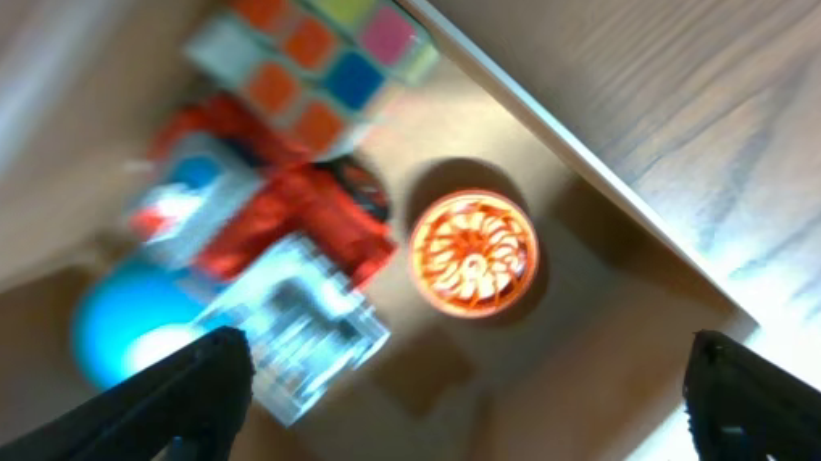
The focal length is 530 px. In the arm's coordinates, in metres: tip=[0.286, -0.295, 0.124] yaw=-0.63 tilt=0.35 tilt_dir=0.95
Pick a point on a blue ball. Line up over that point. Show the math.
Blue ball: at (126, 329)
Spot straight below the gripper: (459, 224)
Gap right in the image ≈ -0.116 m
Gap up in the image ≈ -0.031 m
Image right, in the arm's axes = (cos(yaw), sin(yaw)) = (cos(-0.63), sin(-0.63)) = (0.808, -0.589)
Image up, in the arm's axes = (-sin(yaw), cos(yaw)) = (0.589, 0.808)
Move = gap right · image right + gap up · image up = -0.116 · (0.808, -0.589) + (-0.031) · (0.589, 0.808) = (-0.112, 0.043) m
New position = tip + move = (0.286, -0.295) + (-0.112, 0.043) = (0.174, -0.252) m
Distance to move = √((-0.112)² + 0.043²) = 0.120 m
Lined up before moving (within 0.02 m)? 0.120 ≥ 0.02, so no
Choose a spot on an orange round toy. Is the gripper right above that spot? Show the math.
Orange round toy: at (475, 257)
Spot straight below the gripper: (459, 224)
Gap right in the image ≈ 0.006 m
Gap up in the image ≈ -0.014 m
Image right, in the arm's axes = (cos(yaw), sin(yaw)) = (cos(-0.63), sin(-0.63)) = (0.808, -0.589)
Image up, in the arm's axes = (-sin(yaw), cos(yaw)) = (0.589, 0.808)
Move = gap right · image right + gap up · image up = 0.006 · (0.808, -0.589) + (-0.014) · (0.589, 0.808) = (-0.003, -0.015) m
New position = tip + move = (0.286, -0.295) + (-0.003, -0.015) = (0.283, -0.310) m
Distance to move = √((-0.003)² + (-0.015)²) = 0.015 m
Lined up (within 0.02 m)? 0.015 < 0.02, so yes
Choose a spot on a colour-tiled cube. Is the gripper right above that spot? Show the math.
Colour-tiled cube: at (308, 26)
Spot straight below the gripper: (459, 224)
Gap right in the image ≈ -0.048 m
Gap up in the image ≈ 0.071 m
Image right, in the arm's axes = (cos(yaw), sin(yaw)) = (cos(-0.63), sin(-0.63)) = (0.808, -0.589)
Image up, in the arm's axes = (-sin(yaw), cos(yaw)) = (0.589, 0.808)
Move = gap right · image right + gap up · image up = -0.048 · (0.808, -0.589) + 0.071 · (0.589, 0.808) = (0.003, 0.086) m
New position = tip + move = (0.286, -0.295) + (0.003, 0.086) = (0.289, -0.209) m
Distance to move = √(0.003² + 0.086²) = 0.086 m
Lined up (within 0.02 m)? 0.086 ≥ 0.02, so no
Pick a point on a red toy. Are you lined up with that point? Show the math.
Red toy: at (287, 211)
Spot straight below the gripper: (459, 224)
Gap right in the image ≈ -0.055 m
Gap up in the image ≈ 0.012 m
Image right, in the arm's axes = (cos(yaw), sin(yaw)) = (cos(-0.63), sin(-0.63)) = (0.808, -0.589)
Image up, in the arm's axes = (-sin(yaw), cos(yaw)) = (0.589, 0.808)
Move = gap right · image right + gap up · image up = -0.055 · (0.808, -0.589) + 0.012 · (0.589, 0.808) = (-0.037, 0.042) m
New position = tip + move = (0.286, -0.295) + (-0.037, 0.042) = (0.249, -0.253) m
Distance to move = √((-0.037)² + 0.042²) = 0.056 m
Lined up (within 0.02 m)? 0.056 ≥ 0.02, so no
